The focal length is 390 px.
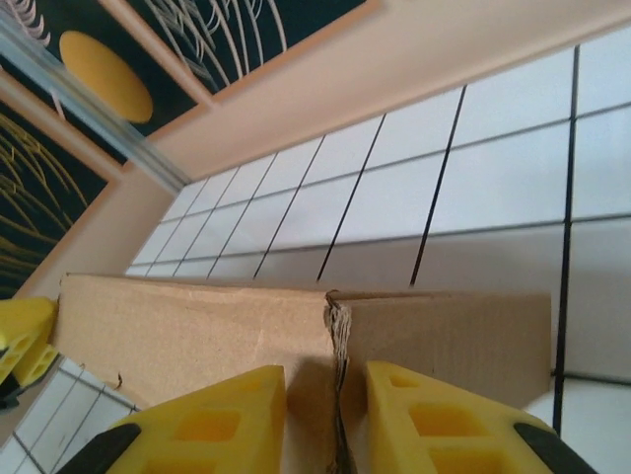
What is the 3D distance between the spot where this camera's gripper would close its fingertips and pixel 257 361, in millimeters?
24

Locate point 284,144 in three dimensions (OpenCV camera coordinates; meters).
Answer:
(-0.049, -0.152, 0.616)

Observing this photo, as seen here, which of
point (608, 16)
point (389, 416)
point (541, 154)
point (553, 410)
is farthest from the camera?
point (608, 16)

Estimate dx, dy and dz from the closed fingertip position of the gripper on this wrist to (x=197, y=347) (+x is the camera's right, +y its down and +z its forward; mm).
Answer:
(-44, 3, 44)

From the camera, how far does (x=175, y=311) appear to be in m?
0.155

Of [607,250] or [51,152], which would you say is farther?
[51,152]

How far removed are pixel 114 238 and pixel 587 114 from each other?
77.1 centimetres

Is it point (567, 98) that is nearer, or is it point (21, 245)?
point (567, 98)

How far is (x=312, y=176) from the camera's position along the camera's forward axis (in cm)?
49.3

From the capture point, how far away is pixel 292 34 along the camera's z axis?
18.90 inches

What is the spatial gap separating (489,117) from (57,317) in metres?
0.386

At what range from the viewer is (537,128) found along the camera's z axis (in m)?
0.308

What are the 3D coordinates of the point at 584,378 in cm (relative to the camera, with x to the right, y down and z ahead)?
(13.3, 6.8, 19.0)

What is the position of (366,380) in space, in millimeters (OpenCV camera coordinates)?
(12, 33, 92)

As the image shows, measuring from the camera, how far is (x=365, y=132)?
479 mm

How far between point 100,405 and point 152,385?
0.394m

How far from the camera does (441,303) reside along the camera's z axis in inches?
4.79

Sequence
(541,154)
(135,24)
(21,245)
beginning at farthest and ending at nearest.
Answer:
1. (21,245)
2. (135,24)
3. (541,154)

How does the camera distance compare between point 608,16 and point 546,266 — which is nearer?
point 546,266

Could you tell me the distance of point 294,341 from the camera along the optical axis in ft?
0.326

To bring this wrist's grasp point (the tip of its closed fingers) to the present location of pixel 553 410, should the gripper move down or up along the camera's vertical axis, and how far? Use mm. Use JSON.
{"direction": "down", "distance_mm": 49}

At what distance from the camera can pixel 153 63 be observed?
61.5 cm

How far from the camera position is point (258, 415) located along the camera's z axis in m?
0.067

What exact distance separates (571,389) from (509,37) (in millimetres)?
346

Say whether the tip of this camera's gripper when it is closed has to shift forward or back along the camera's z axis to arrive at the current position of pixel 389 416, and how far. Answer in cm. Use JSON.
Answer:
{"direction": "back", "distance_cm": 2.7}

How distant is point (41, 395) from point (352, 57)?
0.676m

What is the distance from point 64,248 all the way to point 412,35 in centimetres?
67.3
